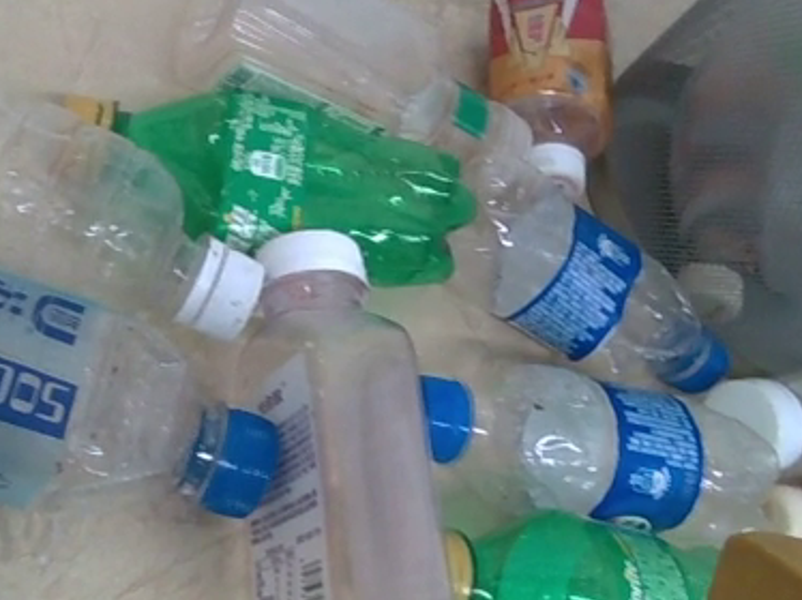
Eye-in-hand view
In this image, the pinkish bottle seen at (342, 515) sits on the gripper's right.
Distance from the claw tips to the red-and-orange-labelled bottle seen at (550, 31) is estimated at 0.37 meters.
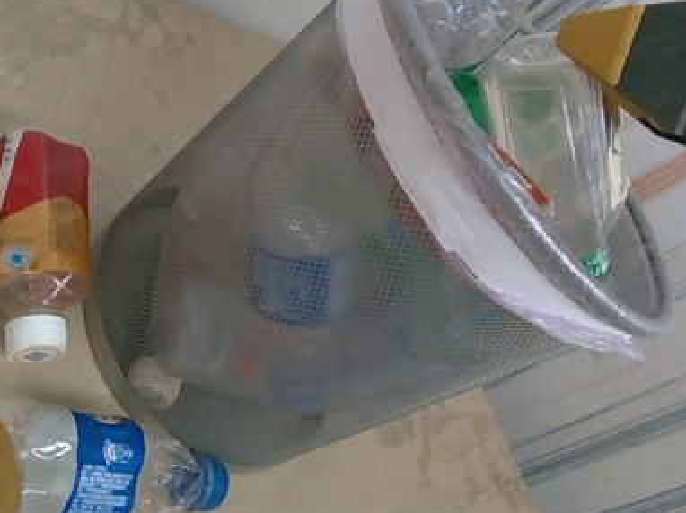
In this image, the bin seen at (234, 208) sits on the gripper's left.
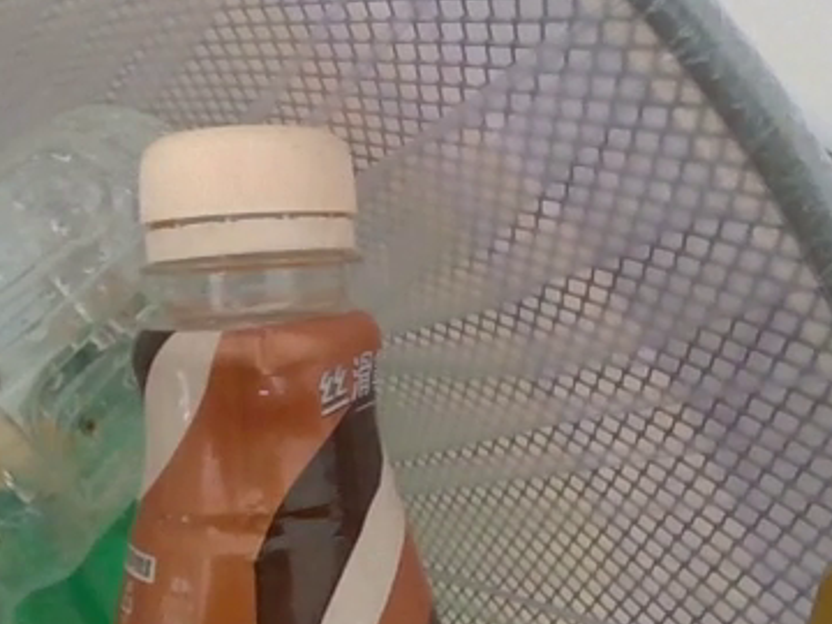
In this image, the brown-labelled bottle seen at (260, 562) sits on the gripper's left.
